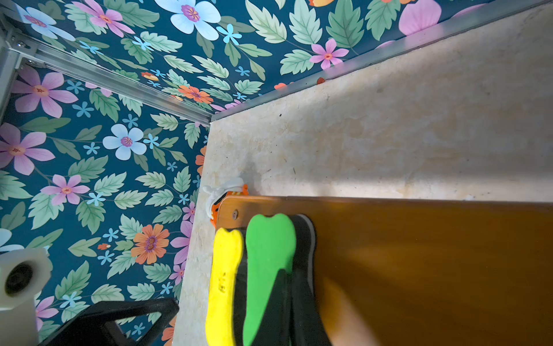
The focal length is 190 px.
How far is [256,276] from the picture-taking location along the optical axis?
4.15 inches

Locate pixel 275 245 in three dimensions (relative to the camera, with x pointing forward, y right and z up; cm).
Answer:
(10.0, -0.5, -3.7)

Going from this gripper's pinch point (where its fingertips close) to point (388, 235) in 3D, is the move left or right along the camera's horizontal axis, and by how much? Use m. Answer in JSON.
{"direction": "right", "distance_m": 0.044}

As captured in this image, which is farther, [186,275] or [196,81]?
[186,275]

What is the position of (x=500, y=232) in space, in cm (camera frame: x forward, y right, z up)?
(6.2, 6.9, -1.9)

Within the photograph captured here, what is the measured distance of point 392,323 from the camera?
77 millimetres

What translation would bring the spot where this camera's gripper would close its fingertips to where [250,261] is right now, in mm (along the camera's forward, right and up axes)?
(16, -20, 1)

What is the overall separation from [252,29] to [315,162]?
21.1cm

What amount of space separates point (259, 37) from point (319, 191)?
24.2 cm

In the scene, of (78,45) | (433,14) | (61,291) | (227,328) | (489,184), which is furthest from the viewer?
(61,291)

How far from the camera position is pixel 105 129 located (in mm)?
502

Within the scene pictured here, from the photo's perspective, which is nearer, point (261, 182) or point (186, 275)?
point (261, 182)

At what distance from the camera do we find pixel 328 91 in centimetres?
30.5

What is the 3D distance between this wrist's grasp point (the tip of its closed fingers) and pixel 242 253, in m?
0.037

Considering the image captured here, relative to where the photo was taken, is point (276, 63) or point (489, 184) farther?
point (276, 63)

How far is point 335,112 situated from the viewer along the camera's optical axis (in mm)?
289

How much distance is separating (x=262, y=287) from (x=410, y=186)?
18.5 centimetres

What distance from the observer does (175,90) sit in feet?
1.720

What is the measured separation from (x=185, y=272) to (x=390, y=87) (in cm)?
61.9

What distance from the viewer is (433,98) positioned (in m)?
0.207

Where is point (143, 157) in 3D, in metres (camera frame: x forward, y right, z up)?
(0.560, -0.412, 0.029)

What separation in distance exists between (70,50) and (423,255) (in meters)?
0.683

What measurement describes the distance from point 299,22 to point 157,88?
18.07 inches

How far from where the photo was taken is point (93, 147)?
48.6 centimetres

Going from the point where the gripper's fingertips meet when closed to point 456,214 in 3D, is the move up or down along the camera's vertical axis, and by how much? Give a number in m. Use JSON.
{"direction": "up", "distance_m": 0.035}

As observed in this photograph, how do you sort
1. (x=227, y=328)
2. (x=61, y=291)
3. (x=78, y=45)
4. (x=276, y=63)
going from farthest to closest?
(x=61, y=291), (x=78, y=45), (x=276, y=63), (x=227, y=328)

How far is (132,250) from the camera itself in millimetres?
541
